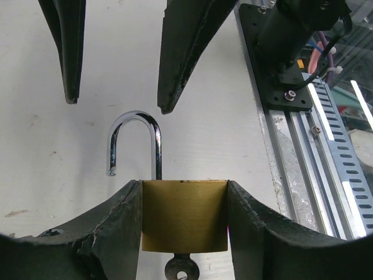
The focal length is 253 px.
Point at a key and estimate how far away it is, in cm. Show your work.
Location: (180, 271)
Edge pixels: (164, 271), (199, 273)
Span in the image = √((199 - 164)² + (273 - 271)²) = 35 px
True span ≈ 2.0 cm
Distance = focal length × true span / span in the image = 253 × 2.0 / 35 = 14.5 cm
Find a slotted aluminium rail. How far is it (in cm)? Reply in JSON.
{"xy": [314, 147], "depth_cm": 30.0}
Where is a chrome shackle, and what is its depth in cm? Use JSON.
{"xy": [134, 137], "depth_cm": 24.7}
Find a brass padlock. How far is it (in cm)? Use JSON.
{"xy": [184, 215], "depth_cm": 13.4}
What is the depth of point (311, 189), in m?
0.277
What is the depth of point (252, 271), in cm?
9.2
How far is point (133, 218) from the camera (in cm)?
11.9
